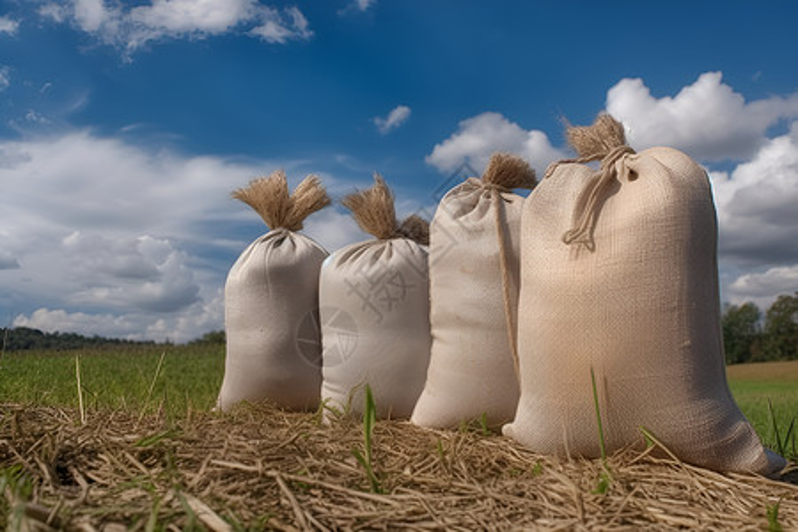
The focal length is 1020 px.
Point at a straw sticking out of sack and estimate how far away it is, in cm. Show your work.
Location: (284, 201)
Endpoints: (233, 195), (328, 203)
Apparent size = sqrt((328 - 233)**2 + (203 - 195)**2) = 95 px
Actual size ~ 33.1 cm
Distance from the camera = focal length * actual size / apparent size = 1020 * 33.1 / 95 = 355.4 cm
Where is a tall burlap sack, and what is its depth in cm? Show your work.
Location: (625, 311)
Endpoints: (600, 116), (642, 442)
Apparent size = sqrt((642 - 600)**2 + (442 - 116)**2) = 329 px
Actual size ~ 79.7 cm
Distance from the camera = focal length * actual size / apparent size = 1020 * 79.7 / 329 = 247.1 cm
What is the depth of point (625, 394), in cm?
245.1
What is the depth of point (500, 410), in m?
2.793
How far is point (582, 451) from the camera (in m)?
2.505
